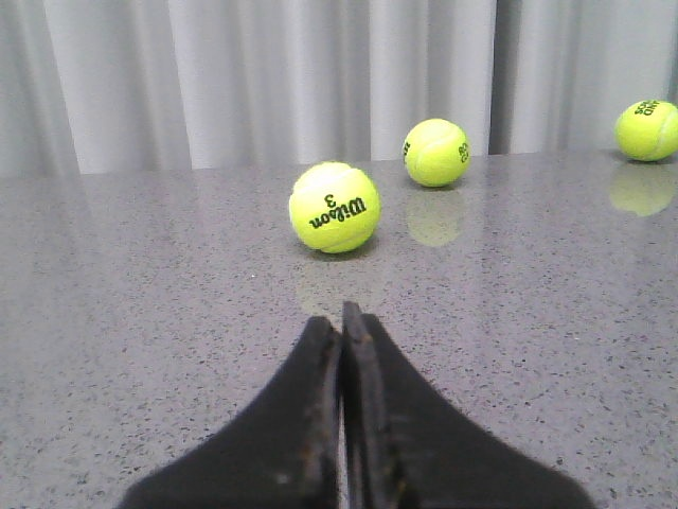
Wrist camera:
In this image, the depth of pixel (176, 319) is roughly 0.318 metres.
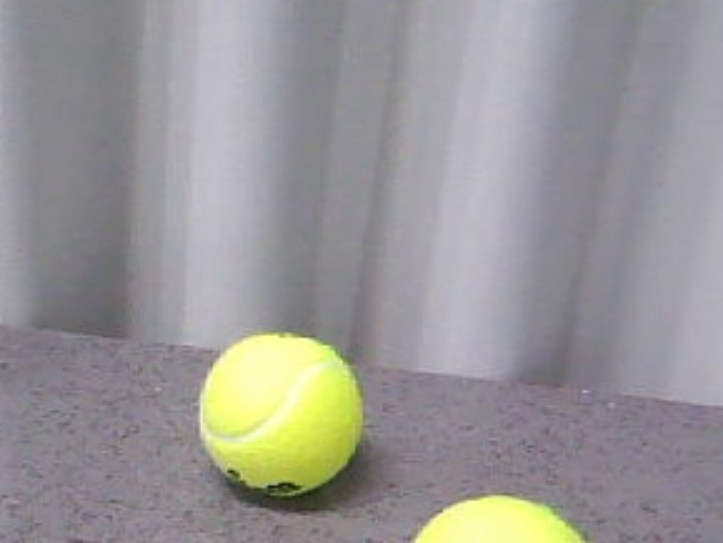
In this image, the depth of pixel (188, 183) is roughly 0.637 metres.
